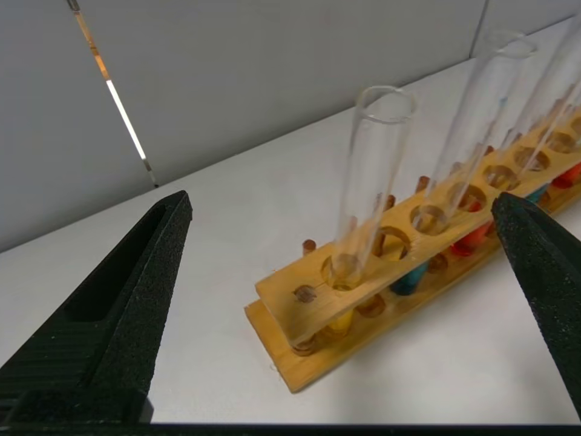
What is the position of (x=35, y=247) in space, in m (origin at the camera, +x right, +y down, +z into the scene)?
(-0.210, 0.024, 0.332)

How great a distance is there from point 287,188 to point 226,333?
0.466 feet

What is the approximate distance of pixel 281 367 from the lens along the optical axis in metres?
0.244

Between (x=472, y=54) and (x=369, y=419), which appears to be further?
(x=472, y=54)

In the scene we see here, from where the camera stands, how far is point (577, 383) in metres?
0.081

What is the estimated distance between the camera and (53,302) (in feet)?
0.984

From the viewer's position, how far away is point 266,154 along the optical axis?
15.16 inches

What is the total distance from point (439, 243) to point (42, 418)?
189mm

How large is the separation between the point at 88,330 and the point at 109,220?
295mm

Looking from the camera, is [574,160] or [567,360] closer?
[567,360]

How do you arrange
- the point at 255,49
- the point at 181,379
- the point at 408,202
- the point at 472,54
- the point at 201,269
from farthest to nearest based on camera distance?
the point at 472,54, the point at 255,49, the point at 201,269, the point at 181,379, the point at 408,202

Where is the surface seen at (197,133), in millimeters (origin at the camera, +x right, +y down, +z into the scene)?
(-85, -78, 365)

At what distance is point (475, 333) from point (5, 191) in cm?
36.5

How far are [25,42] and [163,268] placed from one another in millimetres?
236

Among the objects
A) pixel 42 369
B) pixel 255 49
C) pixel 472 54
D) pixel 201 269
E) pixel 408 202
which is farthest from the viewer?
pixel 472 54

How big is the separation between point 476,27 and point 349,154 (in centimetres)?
24.7

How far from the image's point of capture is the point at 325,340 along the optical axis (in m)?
0.252

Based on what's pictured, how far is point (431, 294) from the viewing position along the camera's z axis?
0.883 feet

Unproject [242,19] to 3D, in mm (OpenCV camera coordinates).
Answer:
(-38, -159, 312)

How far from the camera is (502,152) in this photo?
0.235m

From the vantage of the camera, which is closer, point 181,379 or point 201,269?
point 181,379

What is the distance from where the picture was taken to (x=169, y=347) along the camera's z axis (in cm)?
27.2

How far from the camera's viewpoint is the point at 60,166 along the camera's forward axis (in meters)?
0.319
